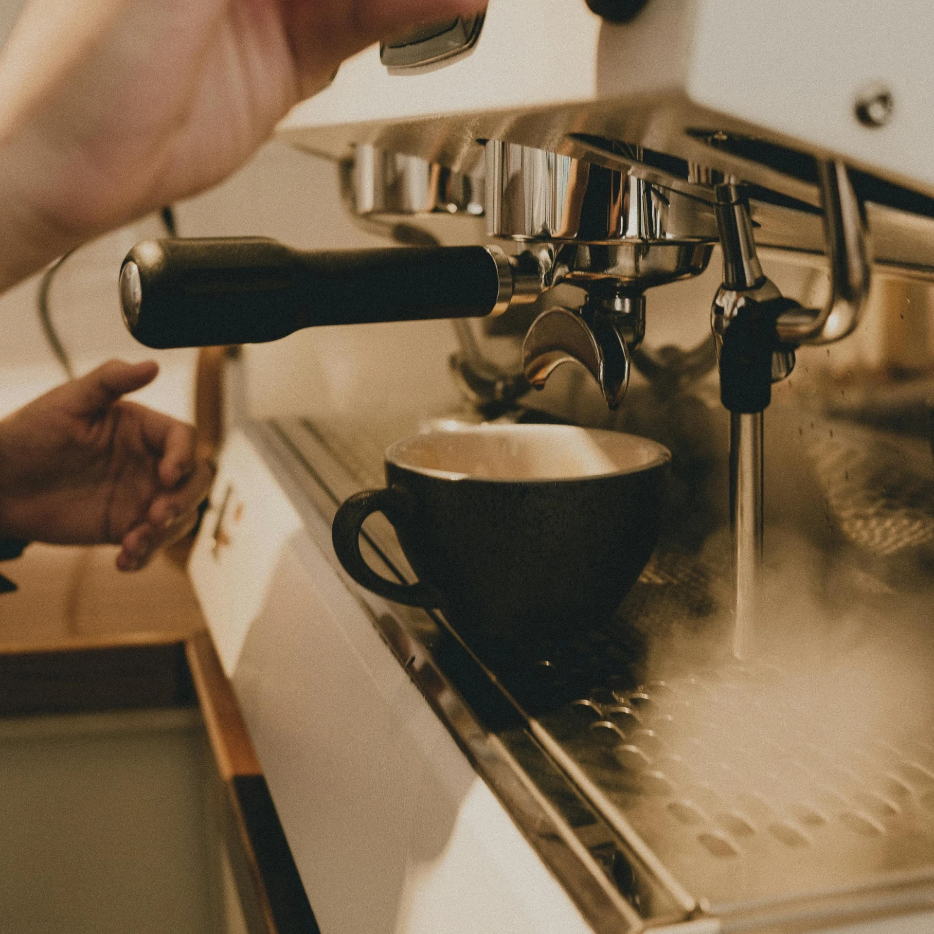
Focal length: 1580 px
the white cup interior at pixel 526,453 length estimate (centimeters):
10.7
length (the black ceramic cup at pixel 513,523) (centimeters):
10.9
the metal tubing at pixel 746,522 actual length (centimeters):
7.2
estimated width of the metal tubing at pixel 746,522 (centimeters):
0.9
